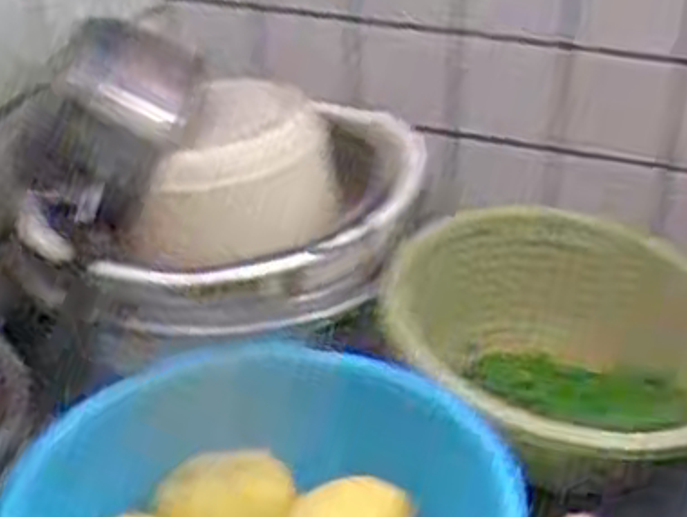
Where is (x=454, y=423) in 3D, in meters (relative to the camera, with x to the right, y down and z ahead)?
(0.076, 0.113, 0.820)

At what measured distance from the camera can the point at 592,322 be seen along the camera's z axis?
1.075 metres

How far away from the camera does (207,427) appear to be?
839 millimetres

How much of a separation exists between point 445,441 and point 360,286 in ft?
0.542

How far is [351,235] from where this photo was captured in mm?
925

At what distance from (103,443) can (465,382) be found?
0.835 feet

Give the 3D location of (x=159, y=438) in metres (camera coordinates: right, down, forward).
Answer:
(-0.128, 0.125, 0.832)

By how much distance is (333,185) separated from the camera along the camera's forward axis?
938 mm

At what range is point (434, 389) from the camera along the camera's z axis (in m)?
0.831

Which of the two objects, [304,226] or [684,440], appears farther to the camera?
[304,226]

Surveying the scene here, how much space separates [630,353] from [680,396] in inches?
6.92

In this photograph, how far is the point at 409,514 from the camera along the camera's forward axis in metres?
0.821

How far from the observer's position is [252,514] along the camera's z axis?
0.831m

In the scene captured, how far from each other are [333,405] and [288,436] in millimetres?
38

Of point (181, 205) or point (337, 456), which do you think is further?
point (181, 205)

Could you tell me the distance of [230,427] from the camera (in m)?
0.841

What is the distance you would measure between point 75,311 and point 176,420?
14.4 centimetres

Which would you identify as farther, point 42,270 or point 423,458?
point 42,270

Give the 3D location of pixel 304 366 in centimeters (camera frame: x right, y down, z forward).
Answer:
(-2.8, 7.7, 85.7)

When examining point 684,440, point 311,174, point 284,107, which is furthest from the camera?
point 284,107

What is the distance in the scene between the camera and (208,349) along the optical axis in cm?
87.1

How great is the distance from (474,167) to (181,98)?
350mm

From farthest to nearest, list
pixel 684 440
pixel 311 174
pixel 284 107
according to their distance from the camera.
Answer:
pixel 284 107 → pixel 311 174 → pixel 684 440
